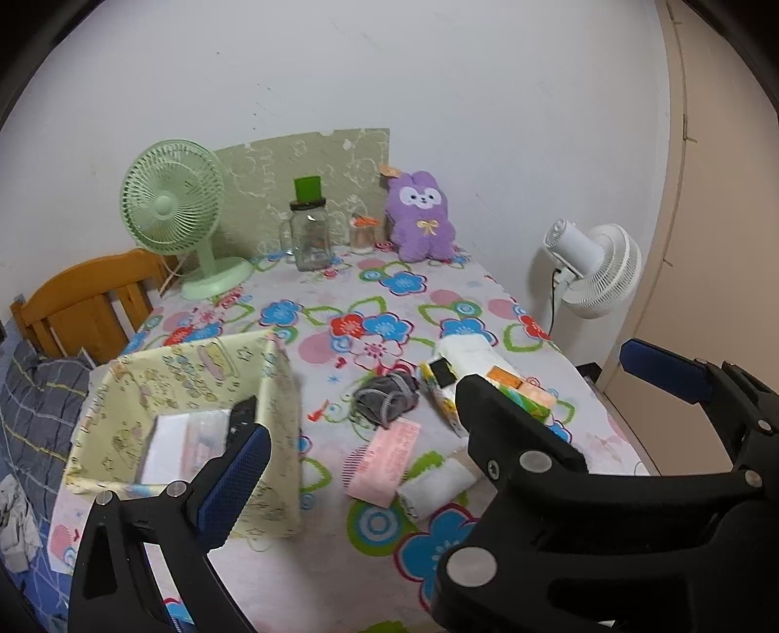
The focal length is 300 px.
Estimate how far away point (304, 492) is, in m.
0.23
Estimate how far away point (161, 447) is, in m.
0.23
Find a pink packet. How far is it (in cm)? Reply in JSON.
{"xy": [377, 477], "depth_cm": 23.3}
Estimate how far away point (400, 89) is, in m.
0.49
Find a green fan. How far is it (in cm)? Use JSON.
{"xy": [174, 185], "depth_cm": 33.2}
